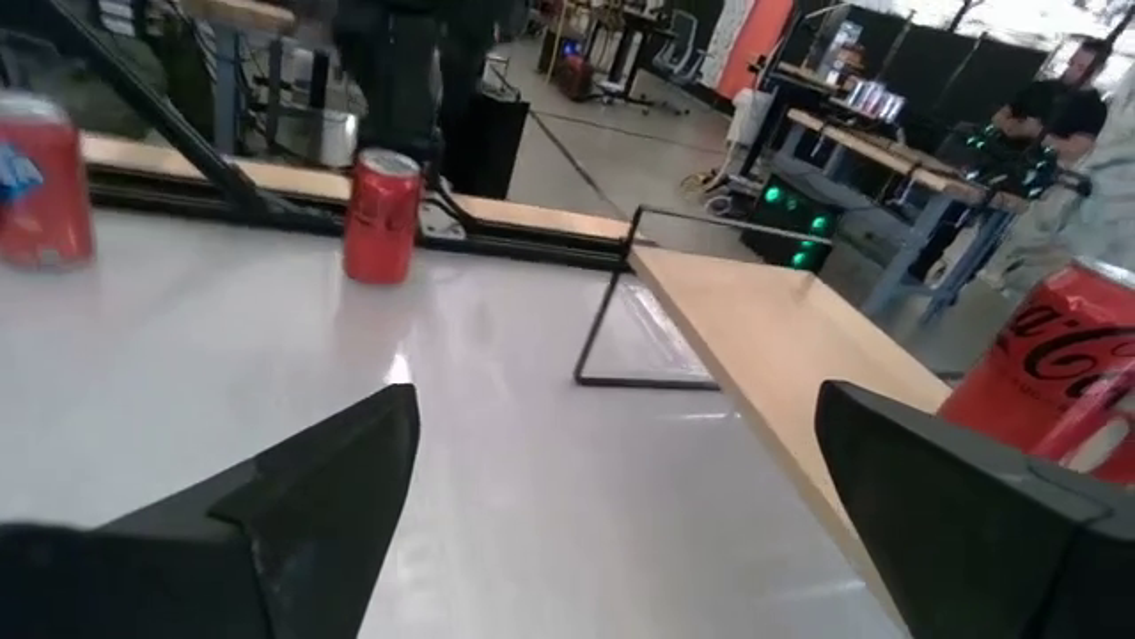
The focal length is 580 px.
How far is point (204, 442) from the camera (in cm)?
37.1
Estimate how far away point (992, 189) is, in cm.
276.6
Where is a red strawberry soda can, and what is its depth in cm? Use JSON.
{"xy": [45, 197], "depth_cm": 43.5}
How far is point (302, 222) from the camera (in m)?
0.62
